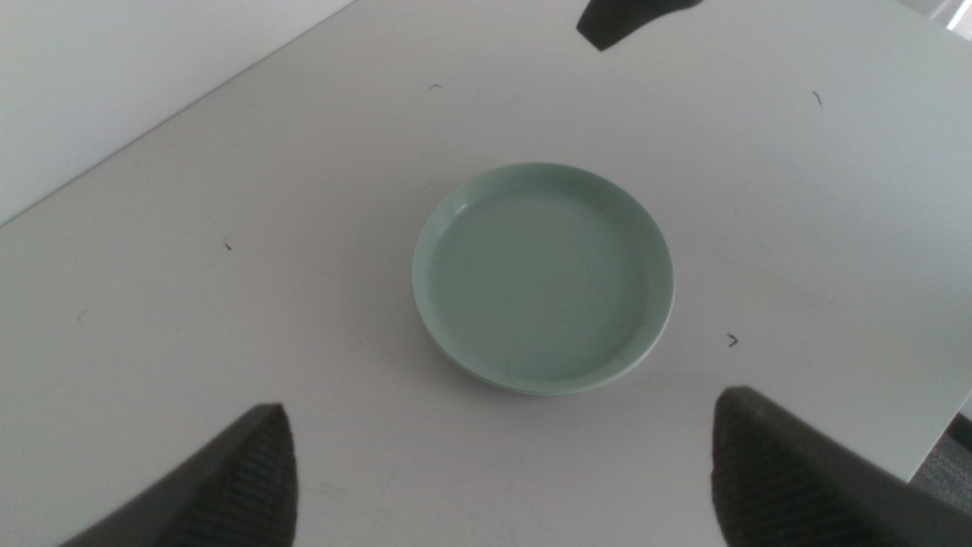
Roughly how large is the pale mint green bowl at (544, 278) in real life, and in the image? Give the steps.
True span: about 18.5 cm
Opposite edges: (413, 279), (673, 279)
Apparent span = 673 - 413 = 260 px
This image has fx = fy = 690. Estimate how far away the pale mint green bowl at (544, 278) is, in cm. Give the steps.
Depth = focal length * true span / apparent span = 690 * 18.5 / 260 = 49.1 cm
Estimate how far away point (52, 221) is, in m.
0.572
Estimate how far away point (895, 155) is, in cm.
57.0
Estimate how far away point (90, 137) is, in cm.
55.7
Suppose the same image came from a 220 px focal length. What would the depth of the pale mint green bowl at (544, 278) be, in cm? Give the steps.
Depth = focal length * true span / apparent span = 220 * 18.5 / 260 = 15.7 cm
